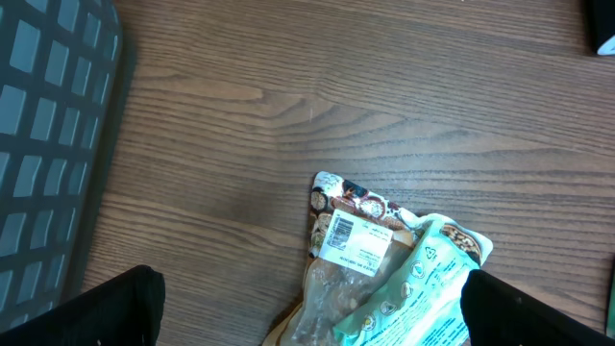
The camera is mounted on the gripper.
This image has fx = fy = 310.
Question: which direction should the gripper slide sideways so it gets closer to the brown snack bag at pixel (347, 201)?
A: right B: left
Answer: A

Question: Determine whether the grey basket at pixel (48, 144) lies to the left or right of the gripper fingers in image coordinates.
A: right B: left
Answer: B

Question: Horizontally in the photo, is the path from the teal packet at pixel (422, 287) to the grey basket at pixel (48, 144) to the right or to the left?
A: right B: left
Answer: B

